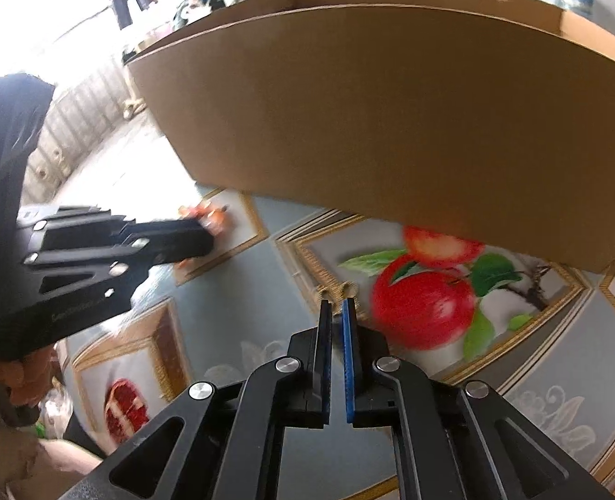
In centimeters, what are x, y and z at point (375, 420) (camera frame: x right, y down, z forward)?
(1.8, 4.9, 6.9)

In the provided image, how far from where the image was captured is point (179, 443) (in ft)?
0.170

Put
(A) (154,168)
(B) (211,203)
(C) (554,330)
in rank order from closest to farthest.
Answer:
(C) (554,330)
(B) (211,203)
(A) (154,168)

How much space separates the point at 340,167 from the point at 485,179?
0.072 meters

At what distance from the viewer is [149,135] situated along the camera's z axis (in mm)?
1443

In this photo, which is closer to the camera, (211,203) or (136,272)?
(136,272)

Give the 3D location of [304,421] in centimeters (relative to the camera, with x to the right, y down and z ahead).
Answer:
(-0.2, 5.0, 7.1)

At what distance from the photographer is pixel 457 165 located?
0.104 metres

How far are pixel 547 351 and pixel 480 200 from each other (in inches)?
3.54

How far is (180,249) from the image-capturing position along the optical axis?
0.162 meters

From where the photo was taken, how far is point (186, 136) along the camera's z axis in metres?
0.173

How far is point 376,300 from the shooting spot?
0.144 meters

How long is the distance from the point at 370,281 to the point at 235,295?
0.259 ft

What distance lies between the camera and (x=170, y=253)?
157mm

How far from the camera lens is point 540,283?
12.1 centimetres

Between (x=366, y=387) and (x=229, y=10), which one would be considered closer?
(x=366, y=387)

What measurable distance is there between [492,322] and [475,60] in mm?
122

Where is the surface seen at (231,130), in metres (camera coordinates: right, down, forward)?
(-0.045, -0.068, 0.150)

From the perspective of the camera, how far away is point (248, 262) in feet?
0.576

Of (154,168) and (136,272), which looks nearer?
(136,272)

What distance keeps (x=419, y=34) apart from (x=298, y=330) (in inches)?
5.56

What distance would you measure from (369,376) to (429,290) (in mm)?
75

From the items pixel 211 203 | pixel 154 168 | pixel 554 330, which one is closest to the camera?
pixel 554 330
